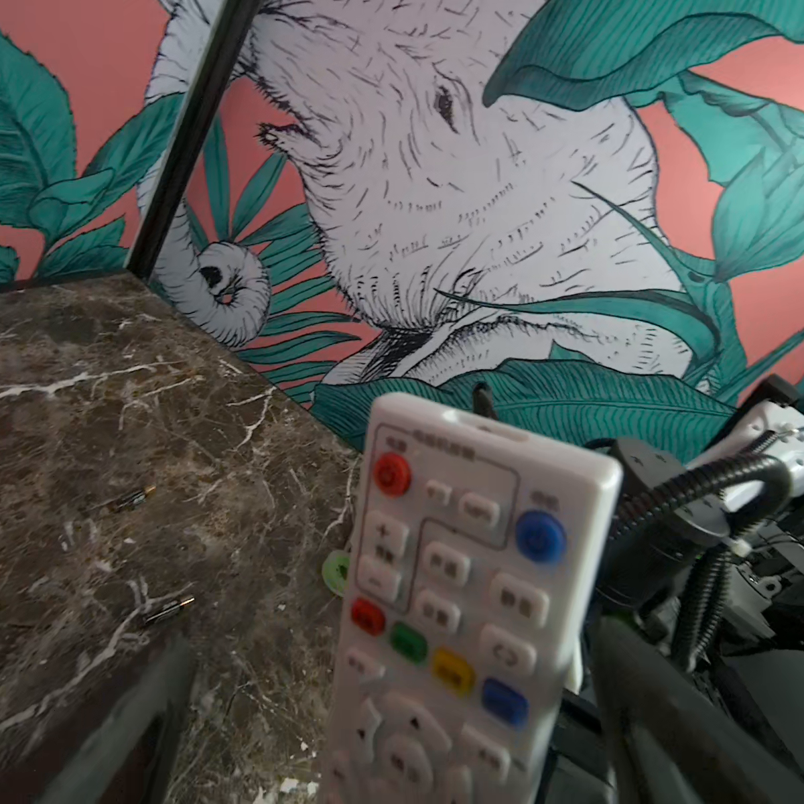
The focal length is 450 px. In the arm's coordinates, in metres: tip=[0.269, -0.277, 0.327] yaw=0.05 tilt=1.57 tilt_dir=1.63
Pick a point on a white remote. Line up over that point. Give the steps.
White remote: at (427, 735)
Where the gripper would land: (364, 672)
Gap right in the image ~ 0.012 m
Gap up in the image ~ -0.011 m
Image right, in the arm's axes = (cos(yaw), sin(yaw)) = (cos(0.05), sin(0.05)) = (0.999, 0.050)
Image up, in the arm's axes = (-sin(yaw), cos(yaw)) = (-0.050, 0.999)
Move = gap right * image right + gap up * image up = 0.012 * (0.999, 0.050) + (-0.011) * (-0.050, 0.999) = (0.013, -0.010) m
Target = tip + move = (0.269, -0.277) + (0.013, -0.010) = (0.282, -0.287) m
Length of the move = sqrt(0.013**2 + (-0.010)**2) = 0.016 m
Lined up before moving (within 0.02 m)? 0.016 < 0.02, so yes
